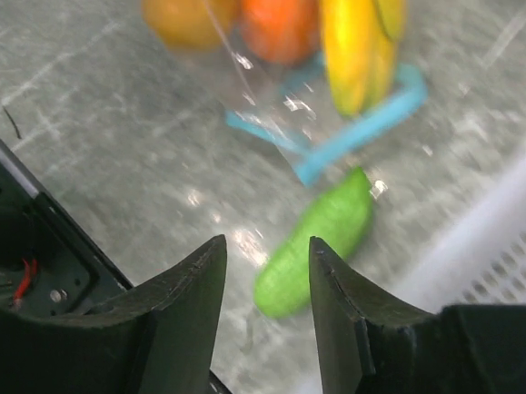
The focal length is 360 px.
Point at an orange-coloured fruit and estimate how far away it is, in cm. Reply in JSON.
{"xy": [182, 13], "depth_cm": 22.3}
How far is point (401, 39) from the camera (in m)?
0.292
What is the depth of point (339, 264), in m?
0.110
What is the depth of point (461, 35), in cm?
28.0
